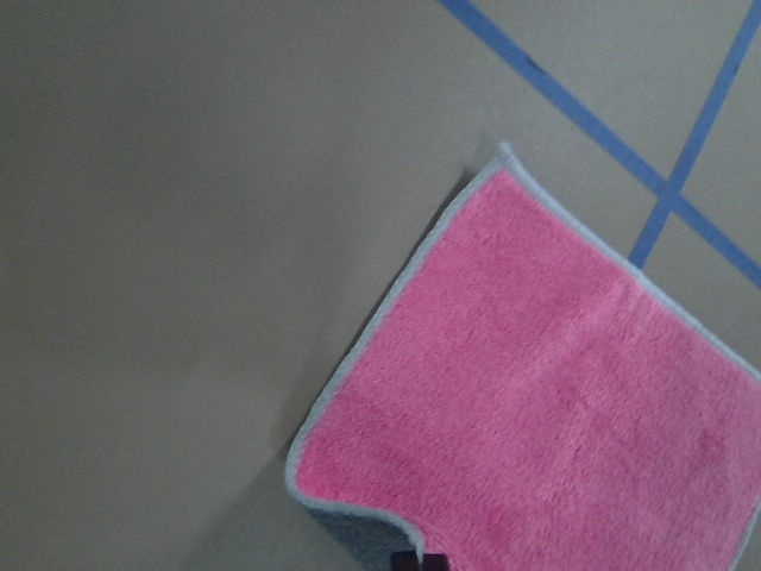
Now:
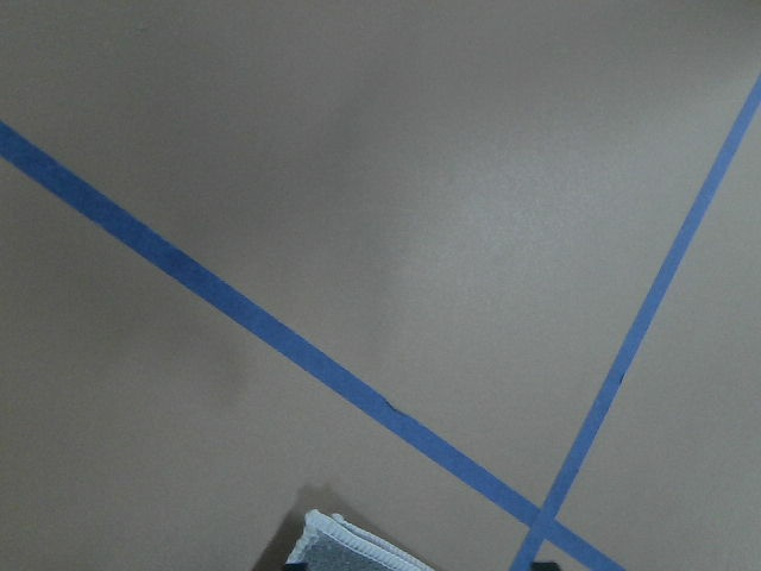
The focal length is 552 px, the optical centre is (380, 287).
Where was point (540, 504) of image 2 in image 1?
[667, 178]
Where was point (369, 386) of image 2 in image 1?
[513, 42]
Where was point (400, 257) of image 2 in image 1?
out of view
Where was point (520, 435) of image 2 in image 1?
[647, 110]
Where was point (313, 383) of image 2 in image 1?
[464, 32]
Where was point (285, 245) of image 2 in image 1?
out of view
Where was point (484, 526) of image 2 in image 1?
[618, 189]
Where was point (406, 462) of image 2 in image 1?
[548, 119]
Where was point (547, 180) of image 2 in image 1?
out of view
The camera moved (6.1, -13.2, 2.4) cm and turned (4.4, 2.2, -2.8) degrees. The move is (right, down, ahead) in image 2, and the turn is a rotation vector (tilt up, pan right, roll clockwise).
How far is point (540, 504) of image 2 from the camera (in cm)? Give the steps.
Same point in image 1: (667, 178)
Lens distortion: small
Without the rotation = (667, 178) rotated by (-4.4, -2.2, 2.8) degrees = (641, 236)
Shift in y = 236 - 504 = -268 px
Pixels from centre = 236 - 287 = -51 px
Depth = (focal length × move down - pixels from centre × move ahead) / shift = (552 × (-13.2) - (-51) × 2.4) / (-268) = (-7286.4 - (-122.4)) / (-268) = -7164 / (-268) = 26.7 cm
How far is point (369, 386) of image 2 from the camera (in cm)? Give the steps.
Same point in image 1: (513, 42)
Lens distortion: small
Without the rotation = (513, 42) rotated by (-4.4, -2.2, 2.8) degrees = (497, 99)
Shift in y = 99 - 386 = -287 px
Pixels from centre = 99 - 287 = -188 px
Depth = (focal length × move down - pixels from centre × move ahead) / shift = (552 × (-13.2) - (-188) × 2.4) / (-287) = (-7286.4 - (-451.2)) / (-287) = -6835.2 / (-287) = 23.8 cm
